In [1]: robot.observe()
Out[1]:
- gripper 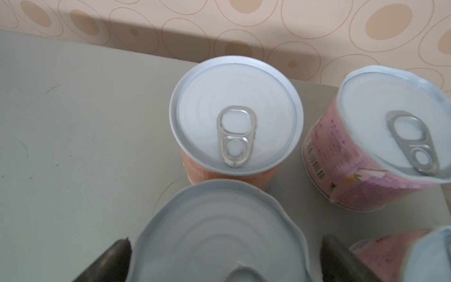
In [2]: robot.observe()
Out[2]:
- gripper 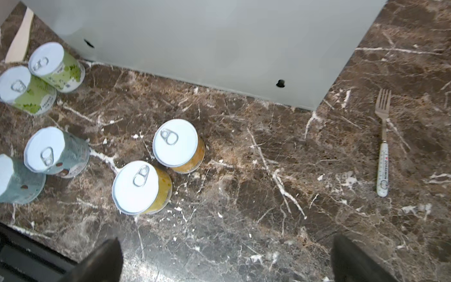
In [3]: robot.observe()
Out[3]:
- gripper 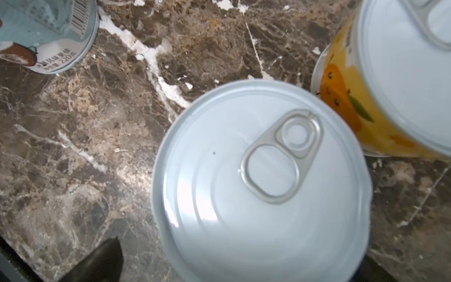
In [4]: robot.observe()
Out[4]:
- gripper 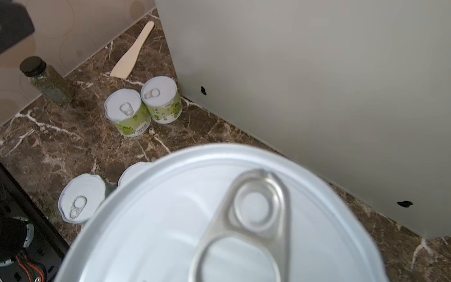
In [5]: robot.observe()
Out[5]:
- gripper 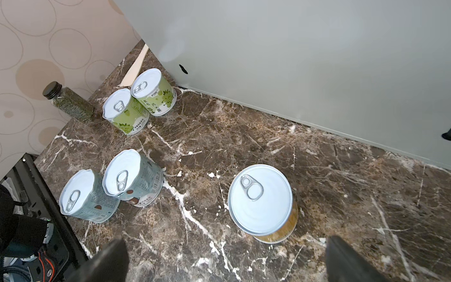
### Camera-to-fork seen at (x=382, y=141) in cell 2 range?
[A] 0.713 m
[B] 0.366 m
[B]

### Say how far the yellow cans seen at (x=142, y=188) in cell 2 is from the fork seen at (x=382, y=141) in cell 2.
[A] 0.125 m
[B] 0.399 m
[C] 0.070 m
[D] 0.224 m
[B]

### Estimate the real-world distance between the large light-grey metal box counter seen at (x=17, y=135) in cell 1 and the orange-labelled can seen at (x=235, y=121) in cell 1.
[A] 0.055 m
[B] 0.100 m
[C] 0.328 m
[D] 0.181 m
[D]

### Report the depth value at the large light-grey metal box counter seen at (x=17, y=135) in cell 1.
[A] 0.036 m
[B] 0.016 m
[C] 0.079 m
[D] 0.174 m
[D]

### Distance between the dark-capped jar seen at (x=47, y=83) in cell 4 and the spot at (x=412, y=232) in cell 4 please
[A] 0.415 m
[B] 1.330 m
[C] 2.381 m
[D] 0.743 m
[D]

